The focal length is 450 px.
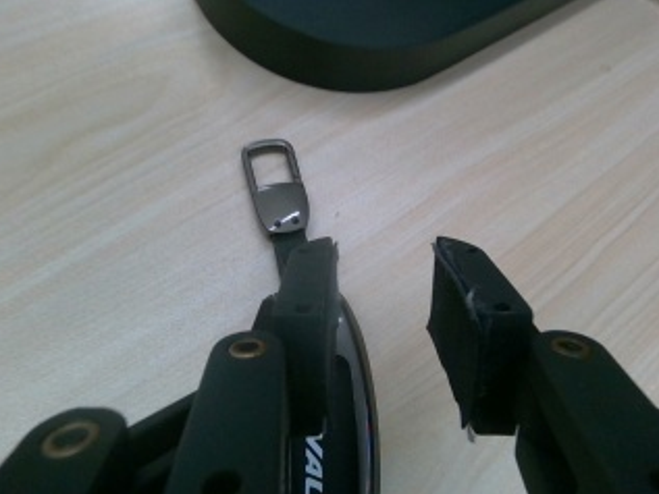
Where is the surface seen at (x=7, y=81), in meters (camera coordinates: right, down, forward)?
(-0.126, -0.065, 0.178)

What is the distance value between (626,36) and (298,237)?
0.734 feet

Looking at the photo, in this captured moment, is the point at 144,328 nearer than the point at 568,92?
Yes

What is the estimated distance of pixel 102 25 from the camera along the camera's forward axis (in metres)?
0.193

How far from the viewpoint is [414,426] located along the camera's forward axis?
16.3 cm

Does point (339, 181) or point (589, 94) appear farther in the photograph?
point (589, 94)

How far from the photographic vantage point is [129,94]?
185 millimetres

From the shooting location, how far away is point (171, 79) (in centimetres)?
19.0

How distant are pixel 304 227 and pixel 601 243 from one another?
136 mm

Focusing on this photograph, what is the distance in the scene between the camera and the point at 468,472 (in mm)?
160

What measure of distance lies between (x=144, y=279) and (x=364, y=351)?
0.083 metres

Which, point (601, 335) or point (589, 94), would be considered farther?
point (589, 94)

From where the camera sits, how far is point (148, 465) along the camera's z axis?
6.3 centimetres

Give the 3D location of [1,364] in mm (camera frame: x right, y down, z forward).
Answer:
(-107, 38, 148)

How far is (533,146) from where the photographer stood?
211 mm

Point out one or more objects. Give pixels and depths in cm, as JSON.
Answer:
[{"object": "fob", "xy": [348, 412], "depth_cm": 14.4}]

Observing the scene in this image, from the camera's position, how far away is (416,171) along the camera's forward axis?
196 millimetres
